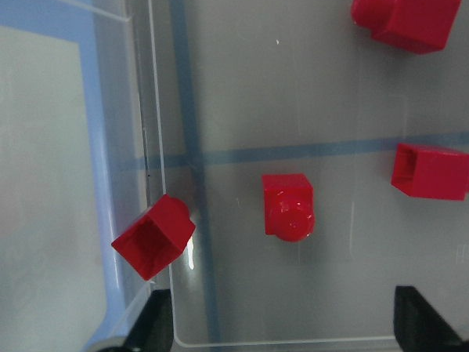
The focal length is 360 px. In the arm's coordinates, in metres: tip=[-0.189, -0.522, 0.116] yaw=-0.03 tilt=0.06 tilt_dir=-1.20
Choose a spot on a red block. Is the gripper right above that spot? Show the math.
Red block: at (409, 16)
Spot straight below the gripper: (266, 216)
Gap right in the picture: about 0.085 m
Gap up in the picture: about 0.132 m
Picture right, in the arm's axes = (cos(yaw), sin(yaw)) = (cos(-0.03), sin(-0.03)) = (1.000, -0.030)
Picture up, in the arm's axes = (-sin(yaw), cos(yaw)) = (0.030, 1.000)
Move = gap right * picture right + gap up * picture up = 0.085 * (1.000, -0.030) + 0.132 * (0.030, 1.000) = (0.089, 0.129) m
New position = tip + move = (-0.189, -0.522) + (0.089, 0.129) = (-0.100, -0.393) m
Distance to move = sqrt(0.089^2 + 0.129^2) = 0.157 m
Lined up (within 0.02 m)? 0.157 >= 0.02, so no
